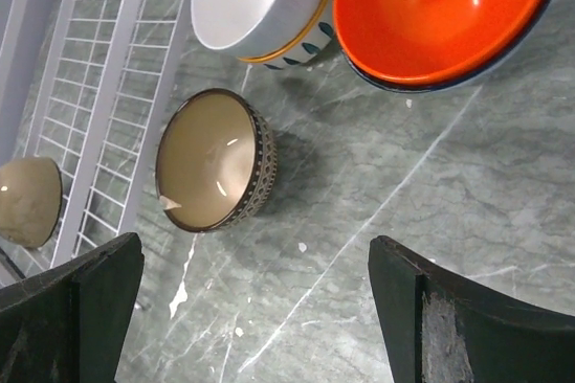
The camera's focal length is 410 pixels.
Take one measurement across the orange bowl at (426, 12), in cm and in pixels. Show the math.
Real span ≈ 10.6 cm
Edges: (335, 14), (534, 14)
Span in pixels = 534 − 335 = 199 px
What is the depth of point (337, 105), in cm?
31.9
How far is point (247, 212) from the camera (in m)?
0.303
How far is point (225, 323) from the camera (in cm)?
35.8
